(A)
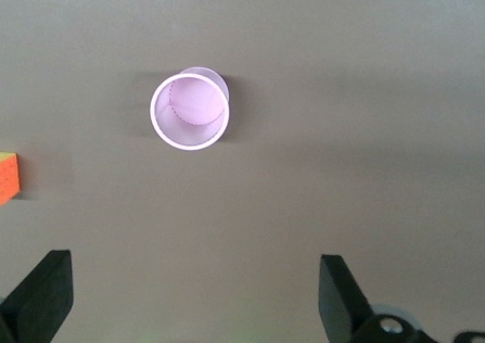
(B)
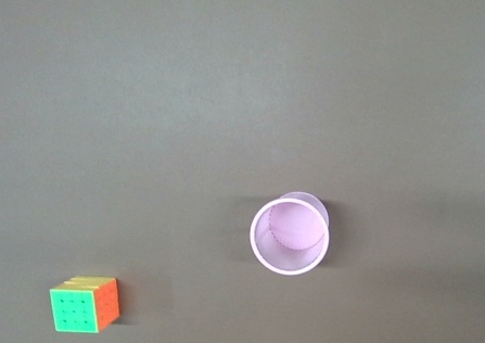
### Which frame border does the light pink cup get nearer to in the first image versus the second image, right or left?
Left

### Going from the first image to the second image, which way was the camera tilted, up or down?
Up

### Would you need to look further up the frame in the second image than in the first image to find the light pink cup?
No

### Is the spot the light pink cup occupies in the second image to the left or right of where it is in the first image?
Right

